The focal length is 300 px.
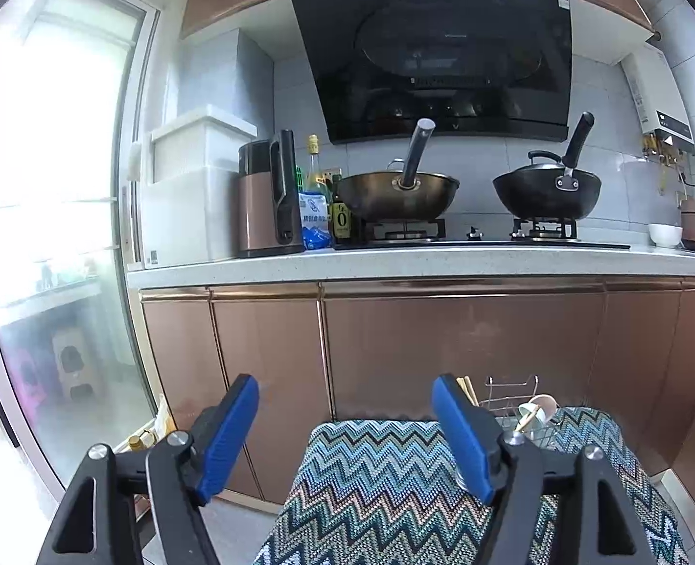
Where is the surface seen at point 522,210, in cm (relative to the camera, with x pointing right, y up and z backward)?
(45.7, 19.4, -67.5)

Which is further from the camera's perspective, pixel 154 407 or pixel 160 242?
pixel 154 407

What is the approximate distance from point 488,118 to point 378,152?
0.428m

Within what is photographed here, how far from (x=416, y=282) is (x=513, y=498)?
18.58 inches

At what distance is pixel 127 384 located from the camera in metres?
0.837

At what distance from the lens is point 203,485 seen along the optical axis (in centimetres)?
6.0

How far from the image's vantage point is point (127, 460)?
60 mm

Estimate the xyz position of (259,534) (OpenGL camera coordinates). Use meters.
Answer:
(-0.282, -0.795, -0.671)

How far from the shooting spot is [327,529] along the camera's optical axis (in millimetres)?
307

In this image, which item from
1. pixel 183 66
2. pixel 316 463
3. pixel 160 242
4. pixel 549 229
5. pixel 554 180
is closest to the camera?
pixel 316 463

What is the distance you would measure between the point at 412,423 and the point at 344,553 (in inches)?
12.63

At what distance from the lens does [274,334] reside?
595 millimetres

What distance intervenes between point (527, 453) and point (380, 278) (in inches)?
18.29

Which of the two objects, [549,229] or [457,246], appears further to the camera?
[549,229]

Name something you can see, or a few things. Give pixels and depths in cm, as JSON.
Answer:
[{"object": "zigzag cloth", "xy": [375, 497], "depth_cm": 36.4}, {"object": "white spoon", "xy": [529, 411], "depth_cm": 31.8}, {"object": "copper cabinet doors", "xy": [448, 350], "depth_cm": 52.1}]

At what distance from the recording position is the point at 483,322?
49.8 centimetres

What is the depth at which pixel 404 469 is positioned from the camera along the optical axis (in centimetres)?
41.9

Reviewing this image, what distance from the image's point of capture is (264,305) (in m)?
0.588
